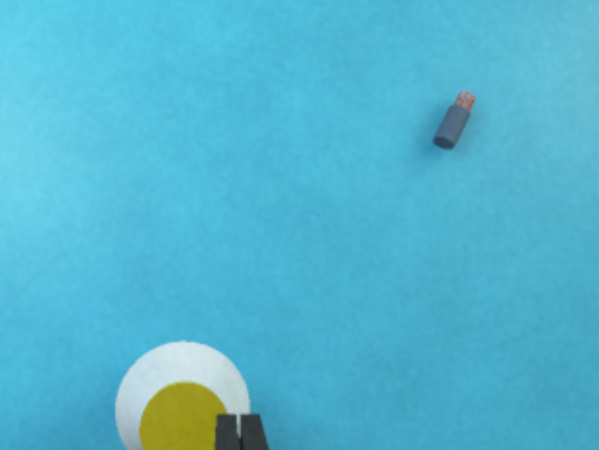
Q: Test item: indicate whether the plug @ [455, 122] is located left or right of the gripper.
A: That's right.
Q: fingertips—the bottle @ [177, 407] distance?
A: 2.4 cm from the fingertips.
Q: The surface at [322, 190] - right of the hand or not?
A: Yes.
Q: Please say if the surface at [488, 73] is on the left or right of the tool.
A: Going by the photo, right.
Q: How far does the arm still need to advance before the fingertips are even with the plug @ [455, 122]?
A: Around 26.3 cm to go.
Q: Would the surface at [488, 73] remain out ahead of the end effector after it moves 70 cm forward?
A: No.
